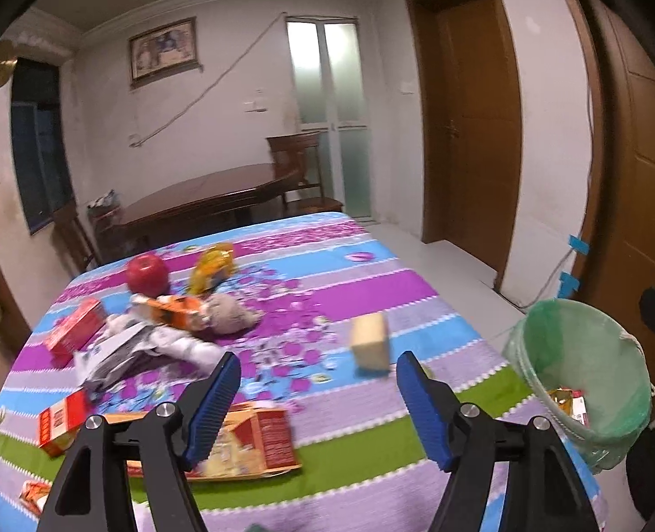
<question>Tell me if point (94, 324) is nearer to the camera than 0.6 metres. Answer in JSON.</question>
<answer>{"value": true}</answer>
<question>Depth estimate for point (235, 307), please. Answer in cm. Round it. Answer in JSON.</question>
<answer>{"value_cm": 28}</answer>
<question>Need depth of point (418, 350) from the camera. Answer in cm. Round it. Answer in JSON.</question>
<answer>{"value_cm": 25}</answer>
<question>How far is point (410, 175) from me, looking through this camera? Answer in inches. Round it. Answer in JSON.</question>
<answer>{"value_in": 80}</answer>
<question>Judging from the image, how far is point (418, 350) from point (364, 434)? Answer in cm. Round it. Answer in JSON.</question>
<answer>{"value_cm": 11}</answer>
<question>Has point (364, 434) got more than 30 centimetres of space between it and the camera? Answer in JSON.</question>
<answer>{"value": false}</answer>
